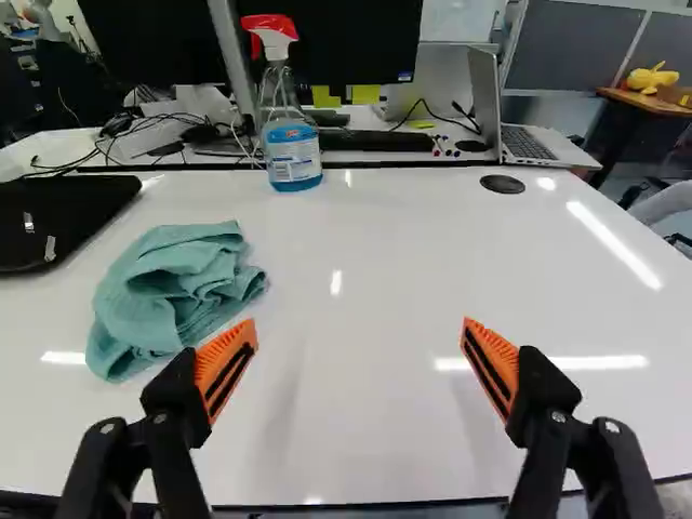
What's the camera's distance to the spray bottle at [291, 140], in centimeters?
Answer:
Approximately 46.5 cm.
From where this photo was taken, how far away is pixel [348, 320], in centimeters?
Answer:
Approximately 28.8 cm.
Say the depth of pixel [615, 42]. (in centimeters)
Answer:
Approximately 154.5 cm.
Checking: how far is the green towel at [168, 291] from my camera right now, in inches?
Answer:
Approximately 10.2 in.
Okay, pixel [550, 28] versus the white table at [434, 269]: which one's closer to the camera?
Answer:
The white table at [434, 269].
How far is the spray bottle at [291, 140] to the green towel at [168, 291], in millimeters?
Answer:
Approximately 336 mm.
